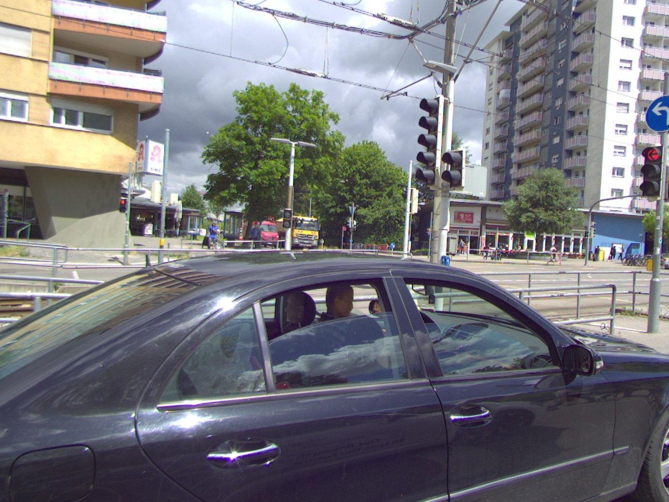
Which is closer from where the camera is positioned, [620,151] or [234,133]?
[234,133]

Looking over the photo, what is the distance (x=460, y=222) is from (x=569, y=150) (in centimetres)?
2414

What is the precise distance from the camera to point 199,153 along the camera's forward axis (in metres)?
30.4

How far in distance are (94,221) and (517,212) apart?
130 ft

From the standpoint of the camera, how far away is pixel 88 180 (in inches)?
957

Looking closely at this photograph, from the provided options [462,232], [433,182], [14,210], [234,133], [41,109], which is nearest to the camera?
[433,182]

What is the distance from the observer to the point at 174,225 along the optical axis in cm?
5282

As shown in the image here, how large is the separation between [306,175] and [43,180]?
571 inches

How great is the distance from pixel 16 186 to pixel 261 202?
13010mm

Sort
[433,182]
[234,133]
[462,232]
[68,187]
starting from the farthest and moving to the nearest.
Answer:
1. [462,232]
2. [234,133]
3. [68,187]
4. [433,182]

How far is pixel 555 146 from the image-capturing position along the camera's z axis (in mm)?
69712

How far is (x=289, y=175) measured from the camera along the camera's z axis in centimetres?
2861

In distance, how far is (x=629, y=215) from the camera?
5888 cm

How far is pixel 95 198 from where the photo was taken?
2444cm

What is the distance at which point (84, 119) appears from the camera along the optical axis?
93.3 ft

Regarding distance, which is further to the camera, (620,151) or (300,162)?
(620,151)

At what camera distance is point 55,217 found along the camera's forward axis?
23.8m

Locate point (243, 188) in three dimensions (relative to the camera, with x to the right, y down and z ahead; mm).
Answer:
(-5632, -3721, 30047)

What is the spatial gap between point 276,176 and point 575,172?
51.9 meters

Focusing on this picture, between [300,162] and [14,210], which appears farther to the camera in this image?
[300,162]

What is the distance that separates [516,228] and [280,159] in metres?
38.4

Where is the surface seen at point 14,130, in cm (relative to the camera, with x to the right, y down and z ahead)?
(-1412, -515, 2188)

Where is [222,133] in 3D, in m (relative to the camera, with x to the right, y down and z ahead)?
(-6.65, -6.75, 28.86)
